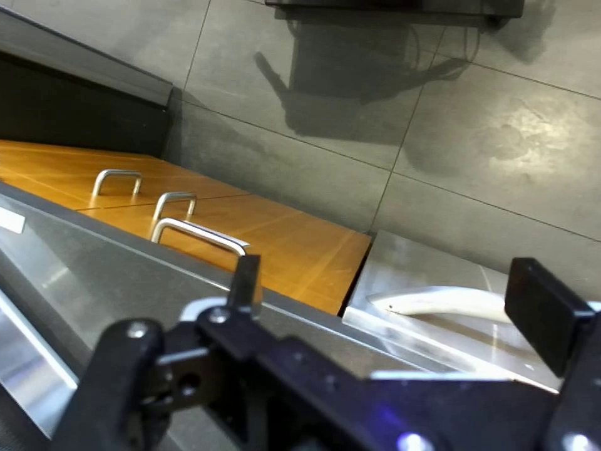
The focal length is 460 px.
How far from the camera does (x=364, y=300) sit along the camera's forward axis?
1.350ft

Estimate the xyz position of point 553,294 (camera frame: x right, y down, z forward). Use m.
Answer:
(0.073, 0.020, 0.133)

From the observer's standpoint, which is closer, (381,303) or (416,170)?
(381,303)

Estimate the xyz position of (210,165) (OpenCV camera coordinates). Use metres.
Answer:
(-0.252, -0.170, 1.291)

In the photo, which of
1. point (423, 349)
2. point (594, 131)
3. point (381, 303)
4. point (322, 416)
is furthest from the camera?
point (594, 131)

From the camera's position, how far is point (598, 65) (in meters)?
1.05

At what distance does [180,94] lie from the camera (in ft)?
4.23

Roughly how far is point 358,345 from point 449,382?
24.0cm

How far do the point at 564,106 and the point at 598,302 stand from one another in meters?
0.47

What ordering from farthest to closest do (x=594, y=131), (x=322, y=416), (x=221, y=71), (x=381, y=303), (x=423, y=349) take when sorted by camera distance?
1. (x=221, y=71)
2. (x=594, y=131)
3. (x=381, y=303)
4. (x=423, y=349)
5. (x=322, y=416)

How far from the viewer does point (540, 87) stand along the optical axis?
1.08 metres

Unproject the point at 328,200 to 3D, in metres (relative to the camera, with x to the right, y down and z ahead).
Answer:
(0.076, -0.068, 1.223)

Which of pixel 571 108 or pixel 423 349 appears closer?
pixel 423 349

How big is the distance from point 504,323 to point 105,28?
4.386ft

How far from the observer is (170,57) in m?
1.28

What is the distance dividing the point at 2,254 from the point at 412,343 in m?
0.35

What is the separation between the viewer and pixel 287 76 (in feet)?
3.98

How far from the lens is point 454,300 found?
1.296 ft

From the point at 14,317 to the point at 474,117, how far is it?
3.452 feet

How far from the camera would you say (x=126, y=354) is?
0.10 metres

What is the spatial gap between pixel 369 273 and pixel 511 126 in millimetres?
757

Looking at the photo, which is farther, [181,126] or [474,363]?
[181,126]

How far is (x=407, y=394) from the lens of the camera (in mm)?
87
